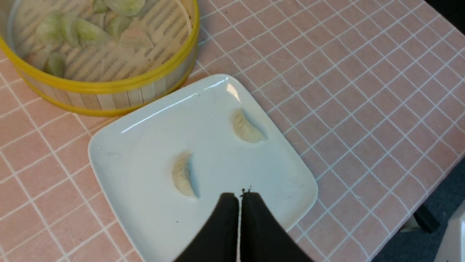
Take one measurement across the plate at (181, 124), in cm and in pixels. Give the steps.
Real size ≈ 24.1 cm
Edges: (116, 216), (283, 136)
Size in pixels = √((283 − 116)² + (216 − 136)²) = 185 px
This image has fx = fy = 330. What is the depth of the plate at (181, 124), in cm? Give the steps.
Distance from the camera = focal length × real size ÷ size in pixels = 330 × 24.1 ÷ 185 = 43.0 cm
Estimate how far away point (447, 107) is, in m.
0.568
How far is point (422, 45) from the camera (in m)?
0.622
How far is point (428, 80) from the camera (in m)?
0.588
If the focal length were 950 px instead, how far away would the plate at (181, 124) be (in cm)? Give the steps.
Distance from the camera = focal length × real size ÷ size in pixels = 950 × 24.1 ÷ 185 = 123.8 cm
